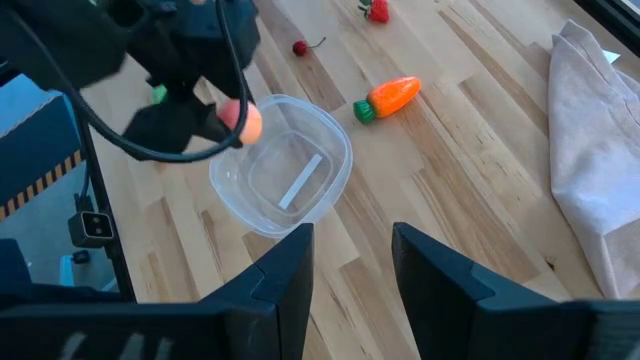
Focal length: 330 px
> Depth of the spot at pixel (326, 302) from the viewer? Use m. A rough figure will do. Leave out the unit.
0.40
> Measure the straight-line distance from the spot at pixel (148, 307) to the spot at pixel (334, 147). Use m. A rough figure will do. Leave out the unit.
0.42
> If I'm looking through this camera, how far away is the spot at pixel (148, 307)? Use m. A rough figure will do. Leave out the unit.
0.04
